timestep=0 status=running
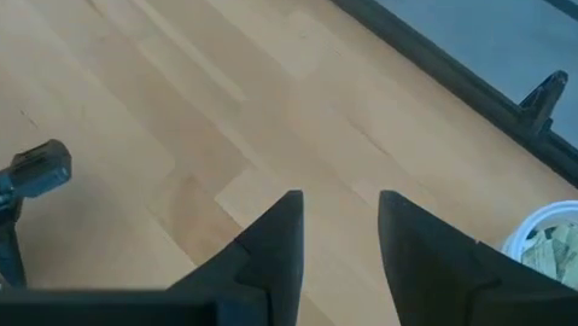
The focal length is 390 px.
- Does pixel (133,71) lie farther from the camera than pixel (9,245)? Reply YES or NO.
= YES
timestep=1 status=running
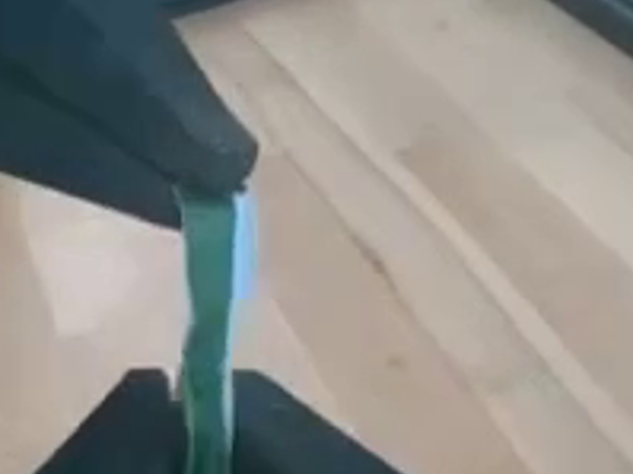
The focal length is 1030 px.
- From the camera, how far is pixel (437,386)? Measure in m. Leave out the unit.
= 0.423
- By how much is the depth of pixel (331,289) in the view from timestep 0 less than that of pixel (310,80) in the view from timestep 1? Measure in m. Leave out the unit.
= 0.269
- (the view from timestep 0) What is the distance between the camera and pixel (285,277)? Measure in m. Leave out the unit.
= 0.065
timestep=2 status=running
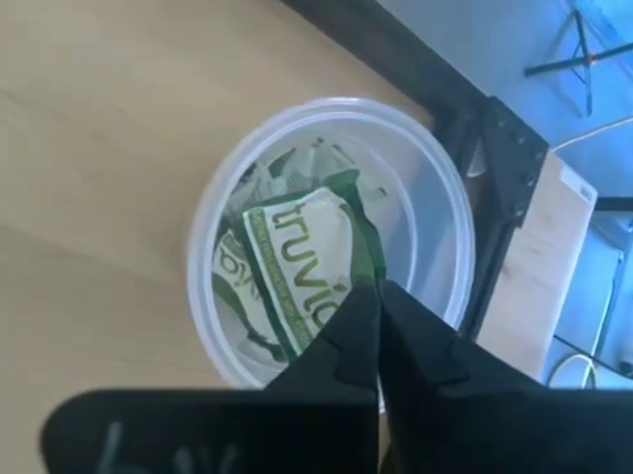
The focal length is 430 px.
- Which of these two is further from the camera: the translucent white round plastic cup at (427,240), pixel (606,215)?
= pixel (606,215)
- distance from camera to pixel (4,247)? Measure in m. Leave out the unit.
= 0.166
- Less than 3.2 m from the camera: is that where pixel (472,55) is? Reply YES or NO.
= YES
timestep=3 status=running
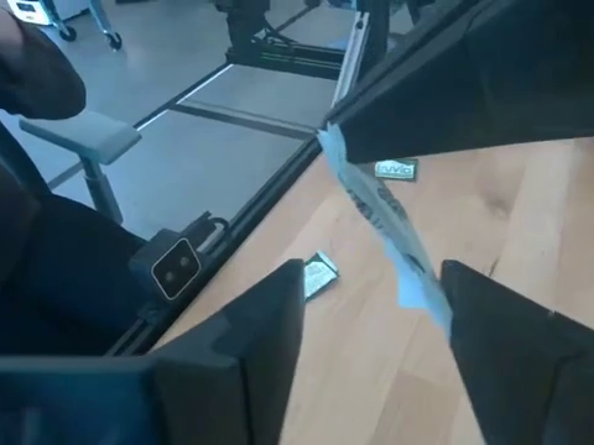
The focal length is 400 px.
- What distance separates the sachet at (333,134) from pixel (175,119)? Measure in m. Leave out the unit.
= 2.320
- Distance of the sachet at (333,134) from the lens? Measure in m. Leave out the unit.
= 0.098
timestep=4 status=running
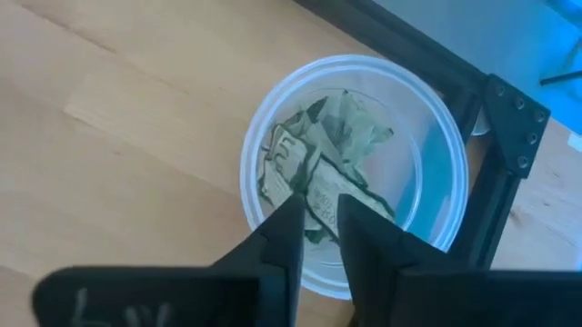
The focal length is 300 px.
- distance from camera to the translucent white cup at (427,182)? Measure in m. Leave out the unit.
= 0.159
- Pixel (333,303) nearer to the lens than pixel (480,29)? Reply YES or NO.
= YES
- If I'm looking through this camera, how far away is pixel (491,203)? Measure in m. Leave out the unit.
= 0.220
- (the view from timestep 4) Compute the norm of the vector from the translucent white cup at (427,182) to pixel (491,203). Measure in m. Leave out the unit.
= 0.101
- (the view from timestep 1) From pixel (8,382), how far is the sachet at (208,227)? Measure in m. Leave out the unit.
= 0.351
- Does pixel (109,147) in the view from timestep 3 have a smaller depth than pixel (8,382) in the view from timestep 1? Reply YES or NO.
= NO
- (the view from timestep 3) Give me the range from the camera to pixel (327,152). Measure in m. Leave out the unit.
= 0.102
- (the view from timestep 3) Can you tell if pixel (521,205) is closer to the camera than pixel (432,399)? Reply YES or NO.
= NO
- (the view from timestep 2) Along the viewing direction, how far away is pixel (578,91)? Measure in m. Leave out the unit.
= 1.621
